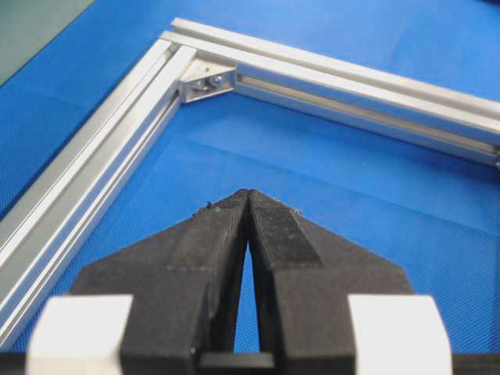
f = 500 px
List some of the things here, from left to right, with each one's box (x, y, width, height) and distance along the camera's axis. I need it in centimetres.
1. silver aluminum frame: [0, 19, 500, 331]; 23.8 cm
2. metal corner bracket: [179, 58, 57, 45]; 31.6 cm

